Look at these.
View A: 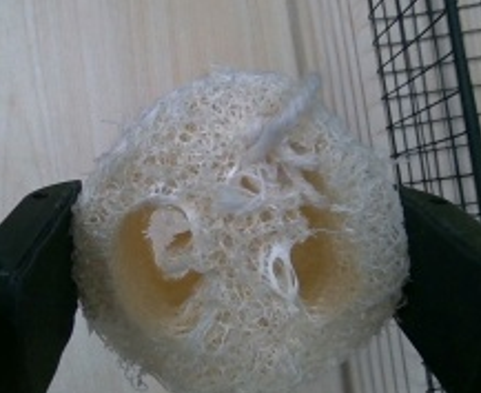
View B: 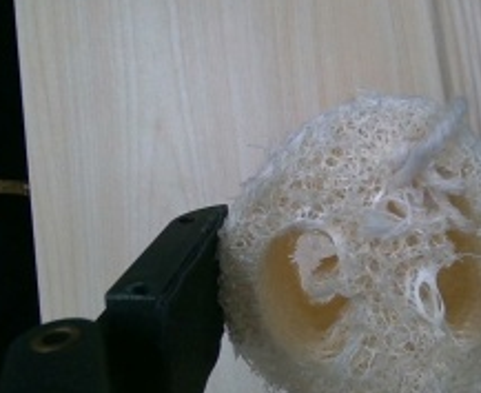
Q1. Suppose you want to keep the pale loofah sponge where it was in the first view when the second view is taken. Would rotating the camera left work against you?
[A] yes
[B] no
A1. [A] yes

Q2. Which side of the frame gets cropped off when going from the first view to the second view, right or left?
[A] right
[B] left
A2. [A] right

